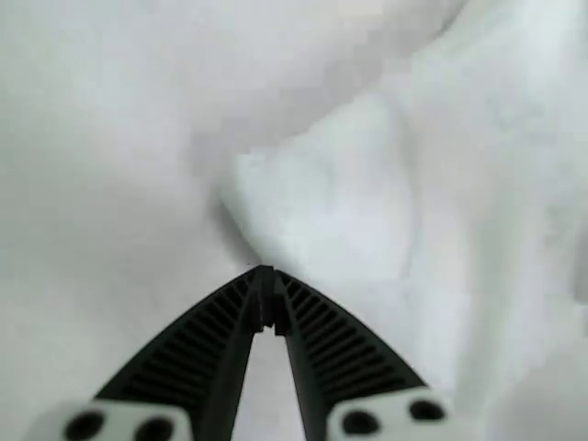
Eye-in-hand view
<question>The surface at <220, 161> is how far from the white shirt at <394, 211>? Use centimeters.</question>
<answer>~6.4 centimeters</answer>
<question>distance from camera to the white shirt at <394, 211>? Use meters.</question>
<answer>~0.149 meters</answer>
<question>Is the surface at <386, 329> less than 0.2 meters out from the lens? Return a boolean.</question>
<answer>True</answer>
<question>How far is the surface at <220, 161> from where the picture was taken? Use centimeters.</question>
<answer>~14.3 centimeters</answer>
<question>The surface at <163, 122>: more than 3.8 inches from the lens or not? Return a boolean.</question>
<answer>True</answer>
